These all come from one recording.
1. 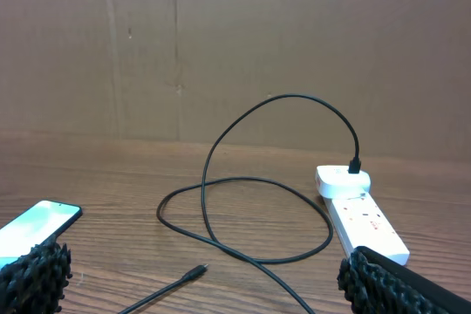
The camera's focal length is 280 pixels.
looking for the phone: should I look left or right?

left

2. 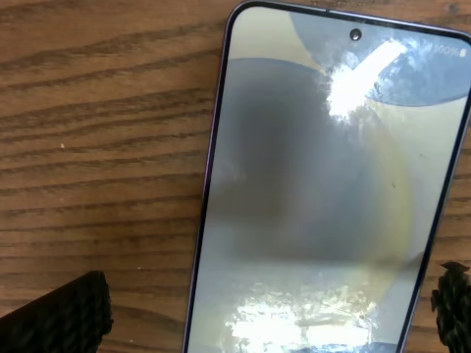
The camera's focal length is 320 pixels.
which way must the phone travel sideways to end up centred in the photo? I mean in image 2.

left

